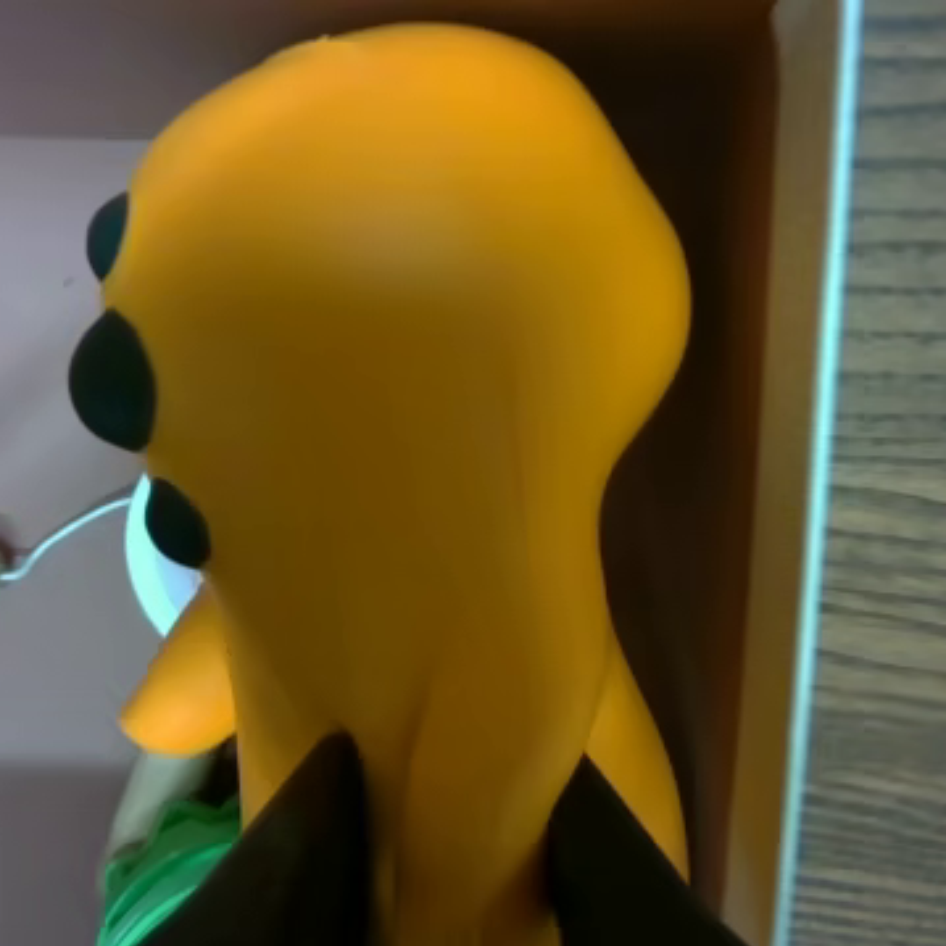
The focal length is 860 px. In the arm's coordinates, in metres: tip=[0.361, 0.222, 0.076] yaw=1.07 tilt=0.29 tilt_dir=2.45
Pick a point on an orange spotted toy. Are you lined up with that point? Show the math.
Orange spotted toy: pixel (391, 449)
Going straight down, the gripper lands at: (433, 784)
Offset right in the image ≈ -0.004 m
Offset up in the image ≈ 0.039 m
Image right, in the arm's axes = (cos(yaw), sin(yaw)) = (cos(1.07), sin(1.07)) = (0.480, 0.877)
Image up, in the arm's axes = (-sin(yaw), cos(yaw)) = (-0.877, 0.480)
Move = offset right × image right + offset up × image up = -0.004 × (0.480, 0.877) + 0.039 × (-0.877, 0.480) = (-0.036, 0.015) m
New position = tip + move = (0.361, 0.222) + (-0.036, 0.015) = (0.325, 0.237) m
Distance to move = √((-0.036)² + 0.015²) = 0.039 m
Lined up (within 0.02 m)? 0.039 ≥ 0.02, so no
